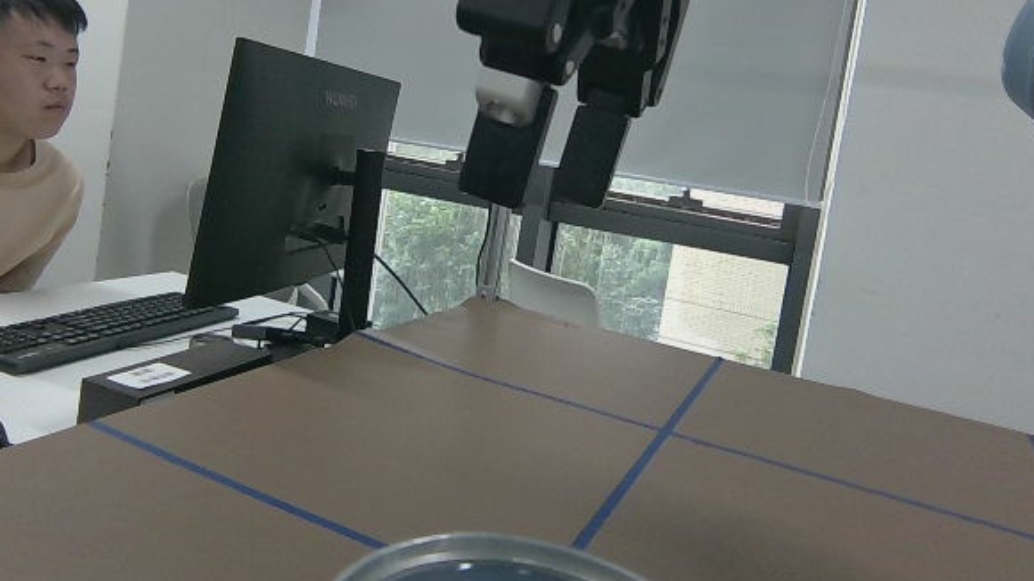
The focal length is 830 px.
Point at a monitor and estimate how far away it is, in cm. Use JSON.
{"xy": [289, 211], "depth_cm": 110.6}
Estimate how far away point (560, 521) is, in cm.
63.6
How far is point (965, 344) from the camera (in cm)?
219.9
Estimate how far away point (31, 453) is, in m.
0.61
